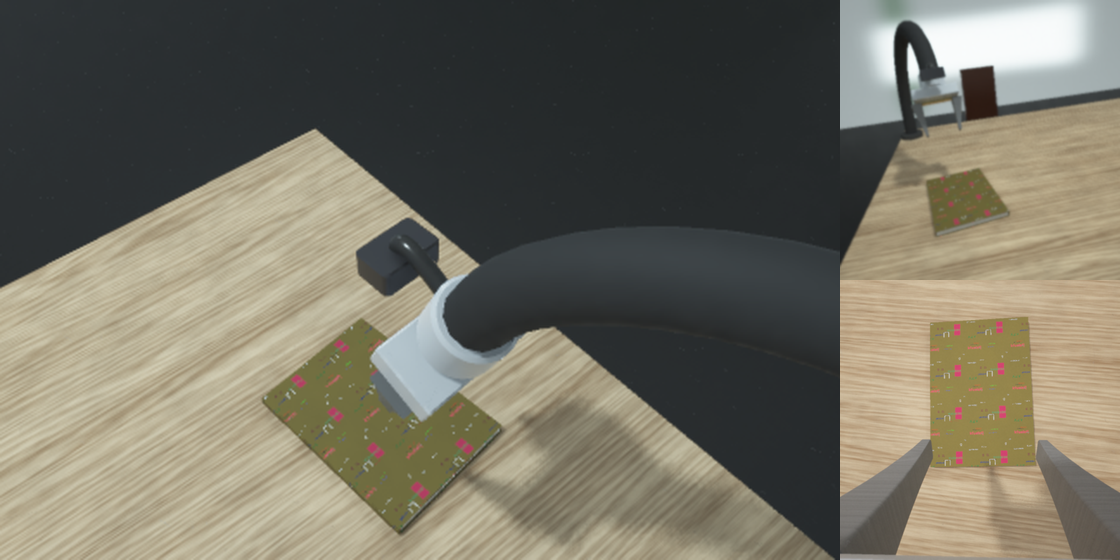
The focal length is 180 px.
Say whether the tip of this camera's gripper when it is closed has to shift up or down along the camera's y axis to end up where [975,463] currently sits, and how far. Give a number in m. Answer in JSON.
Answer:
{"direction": "down", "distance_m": 0.039}

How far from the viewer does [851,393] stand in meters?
0.271

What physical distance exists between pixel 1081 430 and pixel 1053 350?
120mm

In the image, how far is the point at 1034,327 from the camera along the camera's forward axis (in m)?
0.263

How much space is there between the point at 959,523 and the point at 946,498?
38 mm

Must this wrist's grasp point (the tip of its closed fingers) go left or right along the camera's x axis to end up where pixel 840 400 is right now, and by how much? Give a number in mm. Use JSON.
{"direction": "left", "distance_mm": 215}

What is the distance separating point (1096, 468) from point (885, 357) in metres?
0.344

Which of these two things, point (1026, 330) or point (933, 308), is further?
point (933, 308)

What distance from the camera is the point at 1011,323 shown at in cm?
25.4

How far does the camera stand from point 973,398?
0.248 meters

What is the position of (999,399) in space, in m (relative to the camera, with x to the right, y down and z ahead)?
(0.027, -0.028, 0.246)

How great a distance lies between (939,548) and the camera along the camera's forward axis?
9.66 inches

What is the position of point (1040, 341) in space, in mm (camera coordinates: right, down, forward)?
(89, -115, 261)

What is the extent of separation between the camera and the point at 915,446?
0.354 feet

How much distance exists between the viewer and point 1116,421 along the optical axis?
0.246m

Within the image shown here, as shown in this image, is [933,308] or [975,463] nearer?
[975,463]

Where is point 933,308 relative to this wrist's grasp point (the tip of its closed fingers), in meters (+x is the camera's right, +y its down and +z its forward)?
(-0.075, -0.191, 0.155)

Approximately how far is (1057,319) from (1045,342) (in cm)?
4.0

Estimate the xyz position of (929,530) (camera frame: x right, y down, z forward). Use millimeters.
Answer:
(-71, 153, 248)

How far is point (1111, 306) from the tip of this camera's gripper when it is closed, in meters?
0.298

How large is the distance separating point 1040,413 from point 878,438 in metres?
0.237

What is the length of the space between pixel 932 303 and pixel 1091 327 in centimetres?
24.0

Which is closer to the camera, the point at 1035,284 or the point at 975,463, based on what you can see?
the point at 975,463

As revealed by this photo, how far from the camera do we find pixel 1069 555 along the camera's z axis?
9.26 inches

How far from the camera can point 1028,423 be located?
9.49 inches
